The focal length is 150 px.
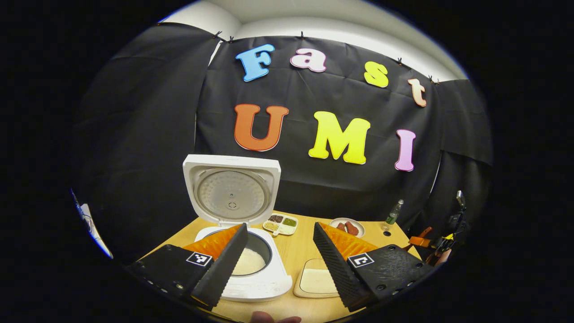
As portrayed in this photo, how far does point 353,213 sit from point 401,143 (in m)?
0.576

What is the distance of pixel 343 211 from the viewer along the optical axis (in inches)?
30.78

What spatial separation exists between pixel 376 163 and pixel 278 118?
626 mm

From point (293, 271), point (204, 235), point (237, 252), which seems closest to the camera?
point (237, 252)

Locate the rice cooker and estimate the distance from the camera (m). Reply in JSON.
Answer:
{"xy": [244, 264], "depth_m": 0.308}

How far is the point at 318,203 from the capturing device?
782 mm

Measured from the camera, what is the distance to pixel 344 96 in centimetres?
66.0

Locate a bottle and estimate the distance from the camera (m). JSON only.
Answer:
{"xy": [393, 213], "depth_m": 0.540}

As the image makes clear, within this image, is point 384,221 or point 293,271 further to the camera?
point 384,221

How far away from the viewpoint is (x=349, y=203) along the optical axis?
2.519 feet

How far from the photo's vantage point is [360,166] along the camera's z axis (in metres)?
0.726

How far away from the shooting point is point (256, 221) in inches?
15.52

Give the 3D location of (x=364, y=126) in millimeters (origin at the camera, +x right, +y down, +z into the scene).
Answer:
(434, -232, 681)

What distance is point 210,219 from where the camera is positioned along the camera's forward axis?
0.340m

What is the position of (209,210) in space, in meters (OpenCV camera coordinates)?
(-0.210, 0.146, 0.333)

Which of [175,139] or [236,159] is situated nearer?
[236,159]

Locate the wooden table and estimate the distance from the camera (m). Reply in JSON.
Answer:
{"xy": [296, 255], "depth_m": 0.414}

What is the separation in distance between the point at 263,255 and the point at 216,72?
1085 mm

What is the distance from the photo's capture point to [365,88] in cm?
62.1

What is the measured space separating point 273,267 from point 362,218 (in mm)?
754
